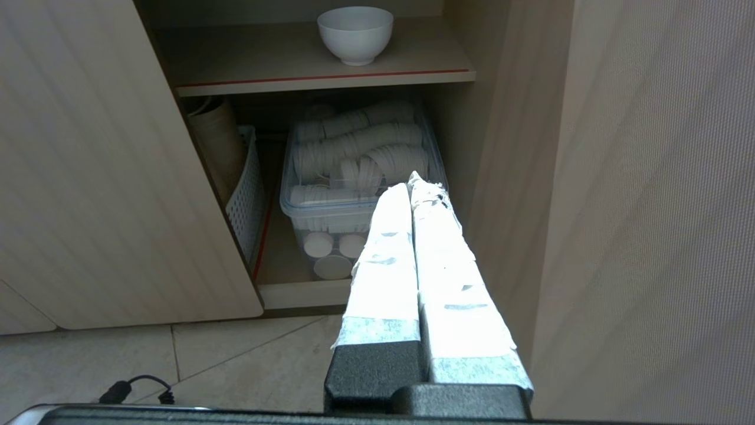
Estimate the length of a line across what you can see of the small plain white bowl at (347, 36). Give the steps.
Real span ≈ 10.3 cm
Endpoints: (321, 36), (390, 36)
Span in pixels = 390 - 321 = 69 px
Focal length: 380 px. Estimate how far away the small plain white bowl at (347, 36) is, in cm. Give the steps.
Depth = focal length × real span / span in pixels = 380 × 10.3 / 69 = 56.7 cm
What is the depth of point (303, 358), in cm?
77.4
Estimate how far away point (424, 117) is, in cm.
82.8
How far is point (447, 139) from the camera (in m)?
0.752
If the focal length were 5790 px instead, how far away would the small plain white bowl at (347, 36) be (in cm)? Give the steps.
Depth = focal length × real span / span in pixels = 5790 × 10.3 / 69 = 864.3 cm
